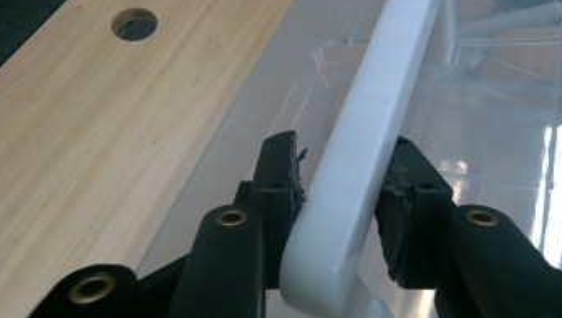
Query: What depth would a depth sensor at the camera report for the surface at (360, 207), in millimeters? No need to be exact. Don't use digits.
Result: Eighty-seven millimetres
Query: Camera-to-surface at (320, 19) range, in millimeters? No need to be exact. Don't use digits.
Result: Four hundred thirty-seven millimetres
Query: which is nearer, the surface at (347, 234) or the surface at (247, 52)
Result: The surface at (347, 234)
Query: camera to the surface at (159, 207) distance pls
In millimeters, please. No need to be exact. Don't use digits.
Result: Three hundred thirty-five millimetres
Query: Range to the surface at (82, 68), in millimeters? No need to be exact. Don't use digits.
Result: Three hundred ninety-five millimetres
